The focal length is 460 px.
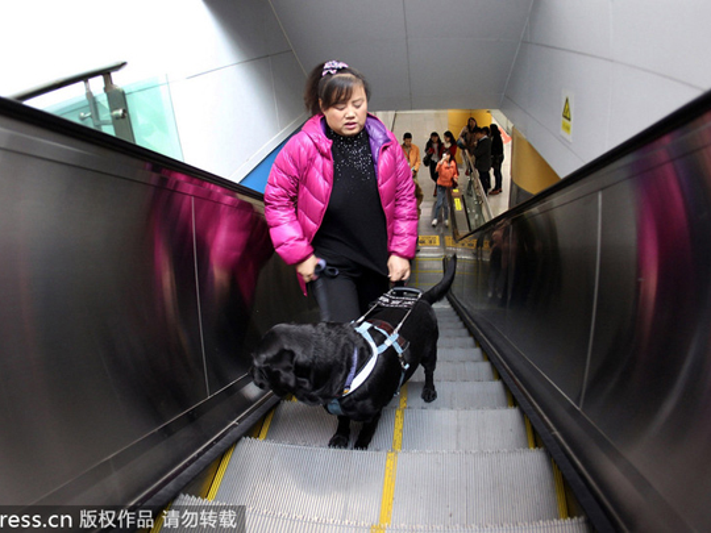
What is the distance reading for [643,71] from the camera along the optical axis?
120 inches

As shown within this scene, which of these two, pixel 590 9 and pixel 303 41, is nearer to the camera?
pixel 590 9

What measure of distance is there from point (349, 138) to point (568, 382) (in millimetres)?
1477

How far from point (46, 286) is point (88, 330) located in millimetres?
214

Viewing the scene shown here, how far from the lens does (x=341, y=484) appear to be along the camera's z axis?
6.07 feet

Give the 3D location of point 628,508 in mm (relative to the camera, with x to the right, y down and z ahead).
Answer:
(835, 741, 1396)

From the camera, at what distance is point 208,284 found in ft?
7.74

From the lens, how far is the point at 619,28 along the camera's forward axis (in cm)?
342

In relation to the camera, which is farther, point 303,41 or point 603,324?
point 303,41

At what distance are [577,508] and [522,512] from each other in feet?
0.63

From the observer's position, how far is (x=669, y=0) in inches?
106

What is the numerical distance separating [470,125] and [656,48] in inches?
376

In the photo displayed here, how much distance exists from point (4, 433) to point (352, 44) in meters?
6.77

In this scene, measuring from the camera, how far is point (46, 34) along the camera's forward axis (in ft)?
8.23

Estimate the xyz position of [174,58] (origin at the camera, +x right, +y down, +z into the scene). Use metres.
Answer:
(-1.48, -1.70, 3.71)

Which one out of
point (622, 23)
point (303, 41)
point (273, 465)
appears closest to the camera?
point (273, 465)

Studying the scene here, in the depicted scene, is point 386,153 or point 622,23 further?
point 622,23

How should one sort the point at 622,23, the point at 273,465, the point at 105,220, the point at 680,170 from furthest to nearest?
the point at 622,23, the point at 273,465, the point at 105,220, the point at 680,170

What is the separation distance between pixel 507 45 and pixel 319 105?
215 inches

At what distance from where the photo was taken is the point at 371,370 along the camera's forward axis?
1887 millimetres

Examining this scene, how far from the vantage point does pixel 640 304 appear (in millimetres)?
1490

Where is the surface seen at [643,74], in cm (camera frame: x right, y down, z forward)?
(193, -129, 306)

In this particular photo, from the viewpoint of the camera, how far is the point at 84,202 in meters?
1.52
